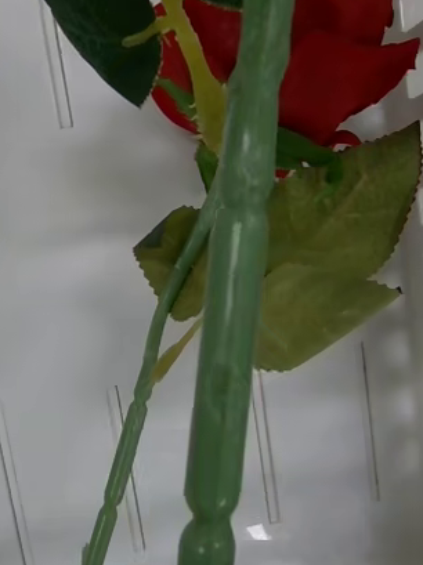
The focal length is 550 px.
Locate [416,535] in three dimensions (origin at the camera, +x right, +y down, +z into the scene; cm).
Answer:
(9.0, 11.1, 23.8)

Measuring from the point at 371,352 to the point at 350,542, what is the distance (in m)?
0.09

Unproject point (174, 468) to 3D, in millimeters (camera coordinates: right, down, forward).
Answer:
(-16, 80, 229)

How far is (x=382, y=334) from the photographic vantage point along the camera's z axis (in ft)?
0.79

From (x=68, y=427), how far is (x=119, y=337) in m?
0.04

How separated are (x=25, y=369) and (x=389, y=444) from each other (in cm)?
16.2

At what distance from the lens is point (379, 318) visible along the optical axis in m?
0.24

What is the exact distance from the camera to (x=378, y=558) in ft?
0.79

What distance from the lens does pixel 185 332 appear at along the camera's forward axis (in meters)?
0.23

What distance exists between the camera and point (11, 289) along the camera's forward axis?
0.21 m

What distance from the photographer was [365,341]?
242 millimetres

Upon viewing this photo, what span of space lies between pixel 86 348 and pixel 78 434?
3.7 centimetres

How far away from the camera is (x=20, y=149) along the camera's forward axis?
0.21m

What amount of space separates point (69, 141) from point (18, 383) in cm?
10.0

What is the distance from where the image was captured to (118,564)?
22.5 cm

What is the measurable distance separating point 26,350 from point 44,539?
3.24 inches

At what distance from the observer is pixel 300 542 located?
238mm

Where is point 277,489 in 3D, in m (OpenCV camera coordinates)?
(0.029, 0.092, 0.238)
